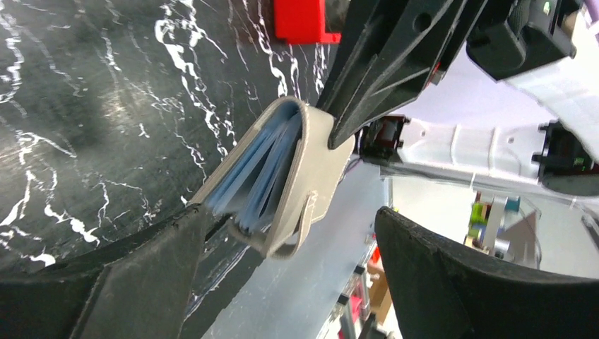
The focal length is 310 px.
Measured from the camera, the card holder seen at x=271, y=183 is 15 cm away.
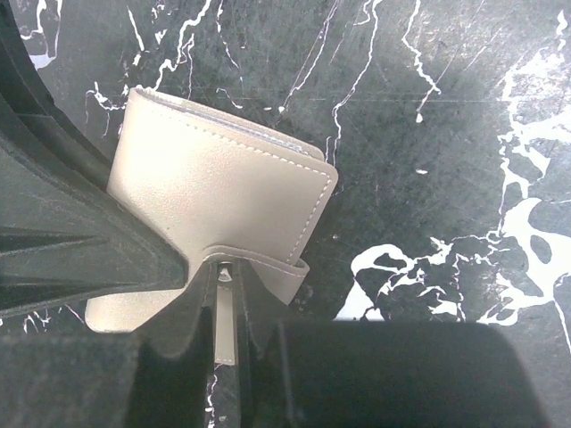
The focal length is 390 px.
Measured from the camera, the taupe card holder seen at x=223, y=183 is 14 cm away.
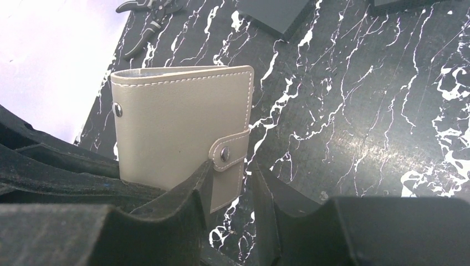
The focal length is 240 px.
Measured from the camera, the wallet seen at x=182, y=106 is 12 cm away.
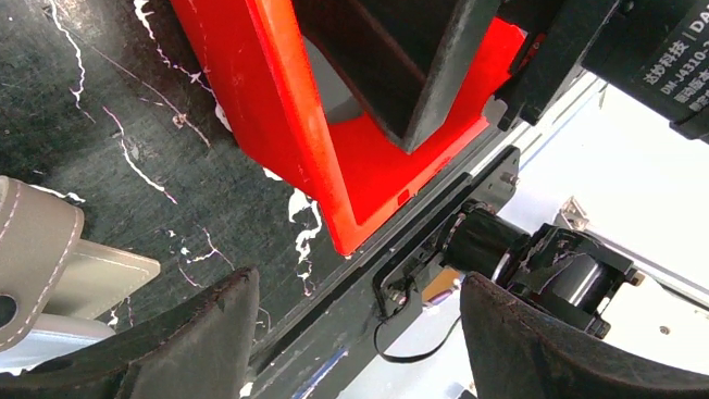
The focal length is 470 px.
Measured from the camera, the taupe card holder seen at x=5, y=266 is 11 cm away.
